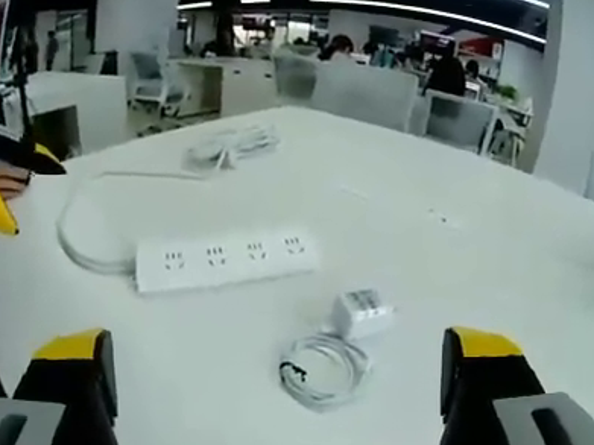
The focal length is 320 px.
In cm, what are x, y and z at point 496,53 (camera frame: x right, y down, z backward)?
(305.2, -243.9, -366.0)

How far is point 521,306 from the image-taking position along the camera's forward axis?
0.330m

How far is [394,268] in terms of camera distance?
1.270ft

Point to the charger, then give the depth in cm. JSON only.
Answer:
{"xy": [363, 312], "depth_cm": 27.1}

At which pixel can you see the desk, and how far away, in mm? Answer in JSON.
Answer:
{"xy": [506, 275], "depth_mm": 385}

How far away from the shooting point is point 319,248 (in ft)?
1.341

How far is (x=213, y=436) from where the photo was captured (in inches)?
7.41

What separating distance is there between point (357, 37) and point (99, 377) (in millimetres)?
5169

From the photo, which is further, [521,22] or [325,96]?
[521,22]

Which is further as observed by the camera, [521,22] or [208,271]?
[521,22]

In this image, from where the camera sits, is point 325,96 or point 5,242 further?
point 325,96

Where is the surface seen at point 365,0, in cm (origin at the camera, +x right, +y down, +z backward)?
(108.4, -328.3, -390.4)

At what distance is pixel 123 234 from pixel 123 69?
3252 millimetres

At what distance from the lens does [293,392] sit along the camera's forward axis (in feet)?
0.756

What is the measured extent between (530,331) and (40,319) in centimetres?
53.4

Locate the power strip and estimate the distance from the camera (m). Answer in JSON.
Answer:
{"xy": [227, 258], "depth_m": 0.331}

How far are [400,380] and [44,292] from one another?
36.8 cm

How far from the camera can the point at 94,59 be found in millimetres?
2347

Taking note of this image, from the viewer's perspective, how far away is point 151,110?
9.260 ft

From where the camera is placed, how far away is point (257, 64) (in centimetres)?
265.6
